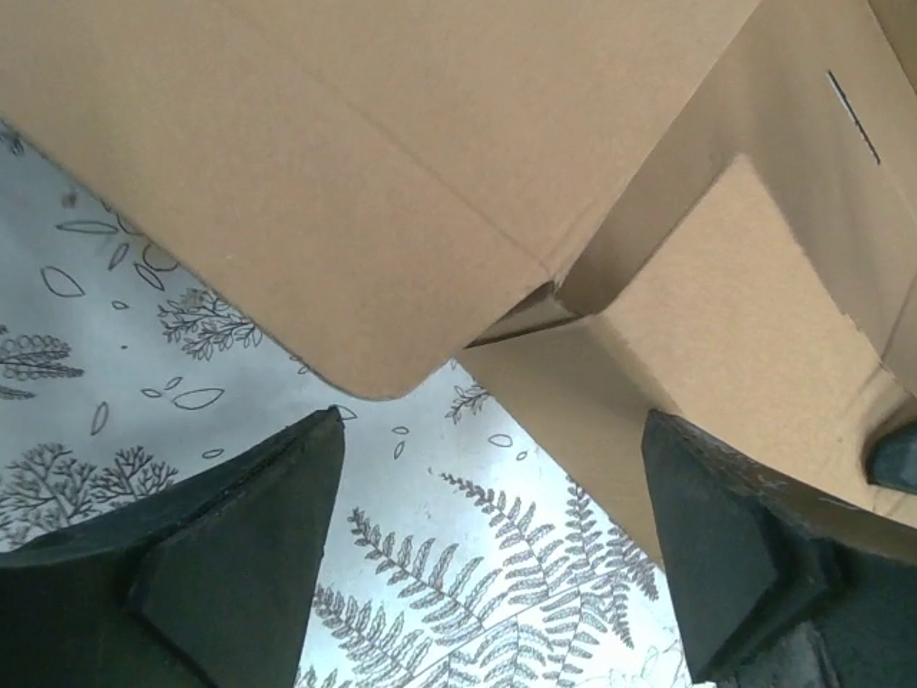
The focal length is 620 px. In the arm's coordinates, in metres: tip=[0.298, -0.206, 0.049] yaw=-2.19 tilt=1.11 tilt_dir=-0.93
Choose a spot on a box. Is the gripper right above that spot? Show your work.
Box: at (409, 165)
Where the gripper would land: (426, 430)
Error right in the picture ≈ -0.036 m
Error up in the picture ≈ 0.048 m
Picture right, in the arm's axes = (cos(yaw), sin(yaw)) = (cos(-2.19), sin(-2.19)) = (-0.580, -0.814)
Picture up, in the arm's axes = (-sin(yaw), cos(yaw)) = (0.814, -0.580)
Move = error right * picture right + error up * picture up = -0.036 * (-0.580, -0.814) + 0.048 * (0.814, -0.580) = (0.060, 0.001) m
New position = tip + move = (0.298, -0.206) + (0.060, 0.001) = (0.358, -0.205) m
Length of the move = sqrt(0.060^2 + 0.001^2) = 0.060 m
Lined up (within 0.02 m)? 0.060 >= 0.02, so no
